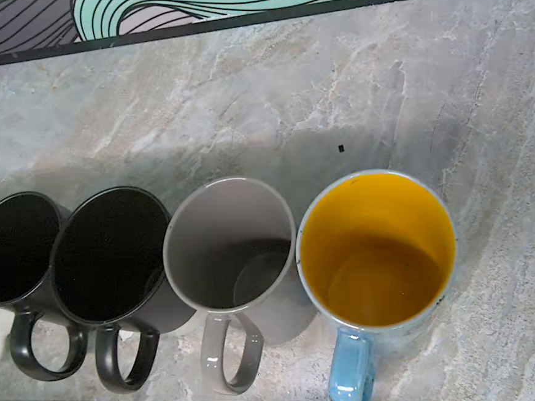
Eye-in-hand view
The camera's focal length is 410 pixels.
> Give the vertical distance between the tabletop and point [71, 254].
Point [71, 254] is 91 mm above the tabletop.
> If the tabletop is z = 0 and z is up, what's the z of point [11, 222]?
Point [11, 222] is 83 mm above the tabletop.
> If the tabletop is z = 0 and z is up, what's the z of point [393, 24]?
Relative to the tabletop, the height of point [393, 24] is 0 mm.
